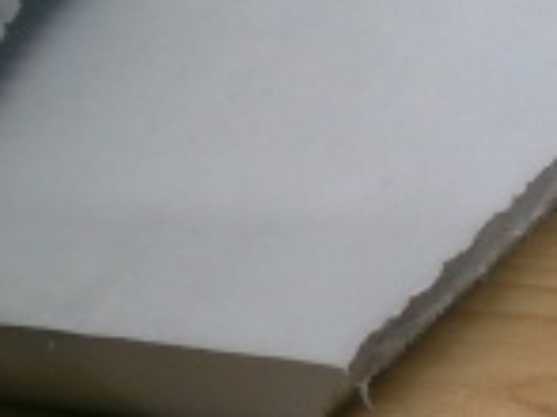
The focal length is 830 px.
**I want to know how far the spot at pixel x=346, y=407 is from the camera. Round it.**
around 11 centimetres

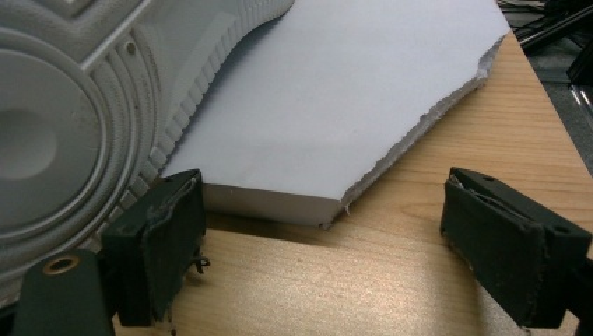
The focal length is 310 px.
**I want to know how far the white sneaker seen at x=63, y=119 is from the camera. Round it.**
around 6 centimetres

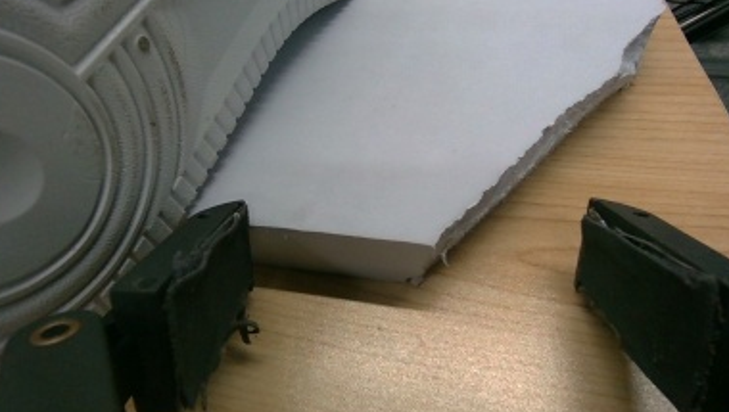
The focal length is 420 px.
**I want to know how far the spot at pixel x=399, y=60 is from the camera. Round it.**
around 14 centimetres

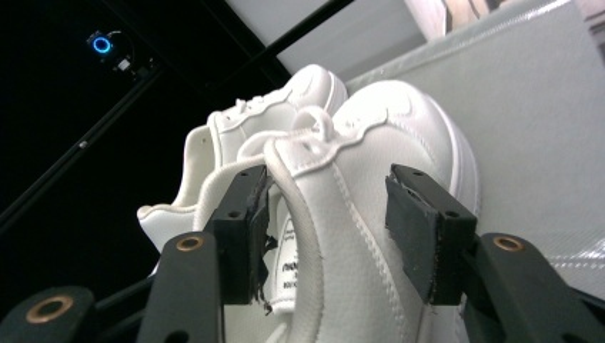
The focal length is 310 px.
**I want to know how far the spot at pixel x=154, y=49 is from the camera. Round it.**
around 123 centimetres

